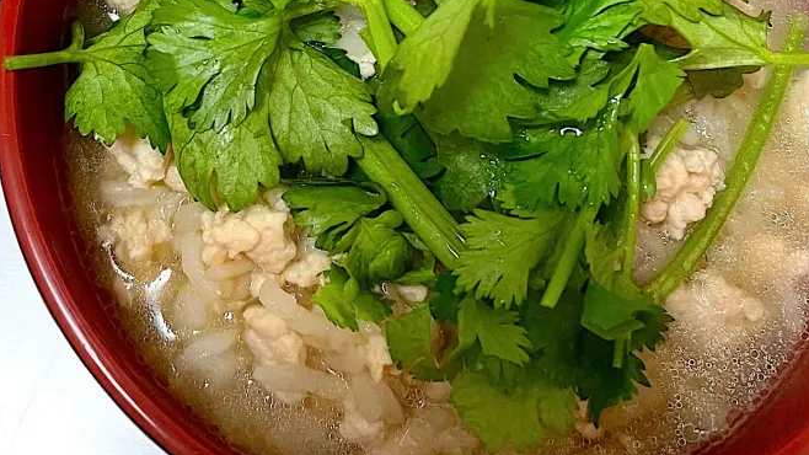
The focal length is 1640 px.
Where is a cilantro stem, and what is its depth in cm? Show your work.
Location: (735, 171)
Edge pixels: (662, 304), (807, 23)
Apparent size = sqrt((807 - 662)**2 + (304 - 23)**2) = 316 px
True size ~ 4.3 cm
Distance = focal length * true size / apparent size = 1640 * 4.3 / 316 = 22.3 cm
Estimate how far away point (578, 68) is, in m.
0.211
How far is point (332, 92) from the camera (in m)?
0.210
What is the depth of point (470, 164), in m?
0.212
